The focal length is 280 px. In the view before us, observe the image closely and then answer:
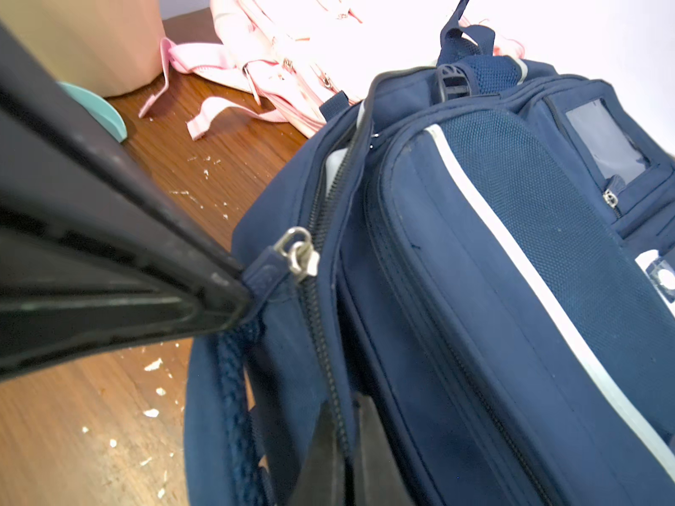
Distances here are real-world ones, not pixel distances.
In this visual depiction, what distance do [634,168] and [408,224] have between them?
289mm

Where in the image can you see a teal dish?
(103, 114)

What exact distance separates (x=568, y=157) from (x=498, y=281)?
0.17 meters

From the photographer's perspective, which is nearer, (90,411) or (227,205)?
(90,411)

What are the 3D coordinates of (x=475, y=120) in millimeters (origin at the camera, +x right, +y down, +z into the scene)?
(84, -76, 178)

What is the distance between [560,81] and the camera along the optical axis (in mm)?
273

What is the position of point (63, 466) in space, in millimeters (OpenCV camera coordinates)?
(-182, 132, 179)

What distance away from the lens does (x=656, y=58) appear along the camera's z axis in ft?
1.30

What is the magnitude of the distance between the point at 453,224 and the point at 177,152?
0.29m

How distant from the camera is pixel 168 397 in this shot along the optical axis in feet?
0.69

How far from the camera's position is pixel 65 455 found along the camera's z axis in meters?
0.18

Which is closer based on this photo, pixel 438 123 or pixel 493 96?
pixel 438 123

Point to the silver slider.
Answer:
(299,254)

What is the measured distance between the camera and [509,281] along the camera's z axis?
5.83 inches

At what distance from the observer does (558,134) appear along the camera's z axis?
0.24 meters

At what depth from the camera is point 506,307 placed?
14.2 centimetres

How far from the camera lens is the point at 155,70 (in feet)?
1.05

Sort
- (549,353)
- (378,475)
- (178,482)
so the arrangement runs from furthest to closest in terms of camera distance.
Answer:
1. (178,482)
2. (549,353)
3. (378,475)

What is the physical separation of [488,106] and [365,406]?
0.19 m
